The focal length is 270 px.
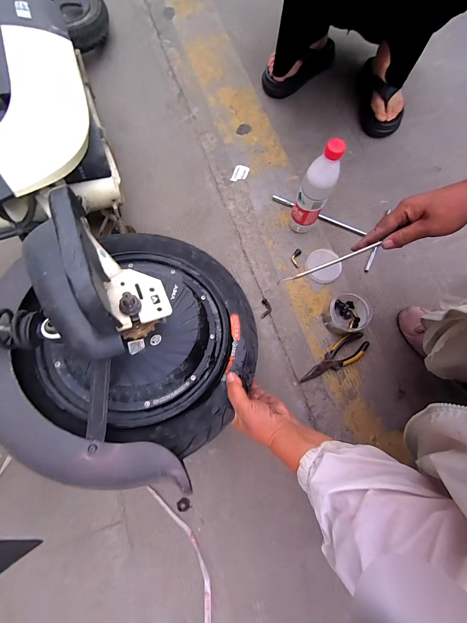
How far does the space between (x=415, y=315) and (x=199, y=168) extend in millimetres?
633

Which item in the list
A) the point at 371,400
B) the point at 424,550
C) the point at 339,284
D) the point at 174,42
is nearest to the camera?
the point at 424,550

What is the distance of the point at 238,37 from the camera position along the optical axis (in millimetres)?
809

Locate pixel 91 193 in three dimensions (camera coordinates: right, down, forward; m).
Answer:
(-0.254, -0.210, 0.482)

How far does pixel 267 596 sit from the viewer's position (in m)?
0.476

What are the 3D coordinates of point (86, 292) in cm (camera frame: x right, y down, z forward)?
(-13.1, -1.7, 24.0)

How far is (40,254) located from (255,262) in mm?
432

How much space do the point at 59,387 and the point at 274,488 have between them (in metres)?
0.429

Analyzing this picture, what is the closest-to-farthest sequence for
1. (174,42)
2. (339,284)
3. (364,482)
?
(364,482) < (339,284) < (174,42)

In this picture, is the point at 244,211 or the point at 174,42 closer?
the point at 244,211

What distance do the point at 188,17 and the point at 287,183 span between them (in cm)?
64.2

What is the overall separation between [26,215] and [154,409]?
0.393 meters

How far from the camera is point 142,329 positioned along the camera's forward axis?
0.352m

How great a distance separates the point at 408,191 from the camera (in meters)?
0.698

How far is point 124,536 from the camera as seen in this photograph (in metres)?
0.503

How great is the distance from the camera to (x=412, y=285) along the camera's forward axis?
64.0 centimetres

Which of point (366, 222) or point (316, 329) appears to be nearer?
point (316, 329)

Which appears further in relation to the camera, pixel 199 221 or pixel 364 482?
pixel 199 221

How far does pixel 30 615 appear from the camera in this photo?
0.470 m

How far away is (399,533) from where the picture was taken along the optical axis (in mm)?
228

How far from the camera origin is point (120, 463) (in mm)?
302

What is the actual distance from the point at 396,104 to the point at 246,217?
48.3 centimetres

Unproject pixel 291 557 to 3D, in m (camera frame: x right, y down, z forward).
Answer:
(0.106, 0.450, 0.493)
